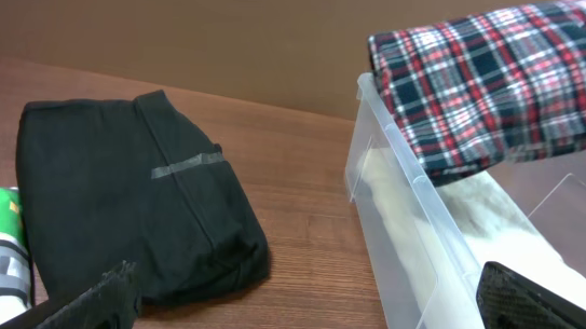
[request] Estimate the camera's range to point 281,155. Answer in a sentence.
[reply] I'd say 48.3 centimetres.
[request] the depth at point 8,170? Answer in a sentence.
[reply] It's 35.4 centimetres away.
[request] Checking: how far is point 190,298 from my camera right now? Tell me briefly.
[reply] Somewhere near 26.3 centimetres.
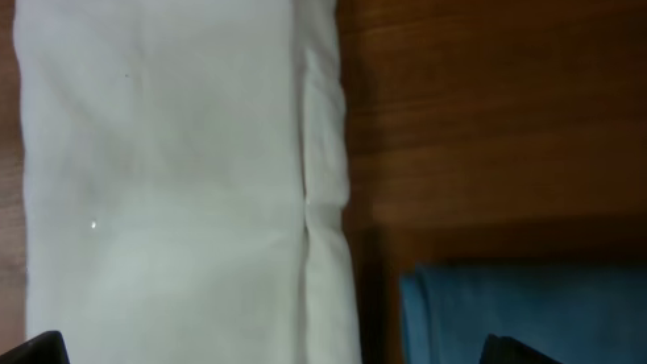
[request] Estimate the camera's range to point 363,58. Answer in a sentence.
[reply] I'd say 25.5 centimetres.
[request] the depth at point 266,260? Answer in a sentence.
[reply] It's 21.0 centimetres away.
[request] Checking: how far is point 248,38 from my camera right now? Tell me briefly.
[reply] Somewhere near 21.3 centimetres.
